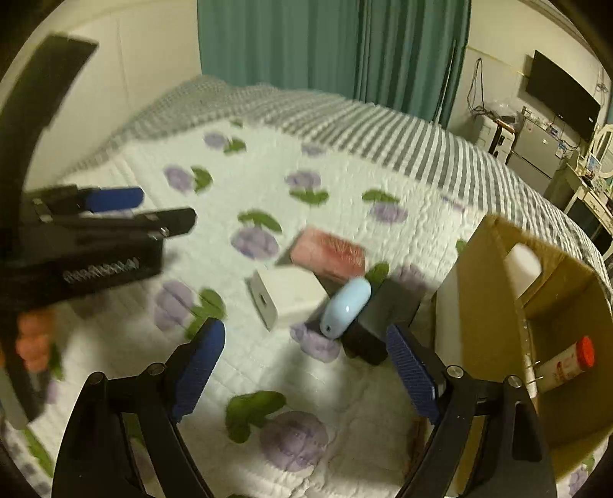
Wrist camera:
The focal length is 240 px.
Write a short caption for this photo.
Robotic grippers reach over small items on a floral bedspread beside an open box.

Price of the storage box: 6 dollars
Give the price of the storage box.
6 dollars

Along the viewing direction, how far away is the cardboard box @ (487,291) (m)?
Somewhere near 0.107 meters.

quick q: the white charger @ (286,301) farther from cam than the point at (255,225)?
no

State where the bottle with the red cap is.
The bottle with the red cap is in the open cardboard box.

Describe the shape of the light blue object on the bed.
A smooth, elongated oval

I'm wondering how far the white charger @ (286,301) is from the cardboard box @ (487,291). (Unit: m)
Estimated: 0.140 meters.

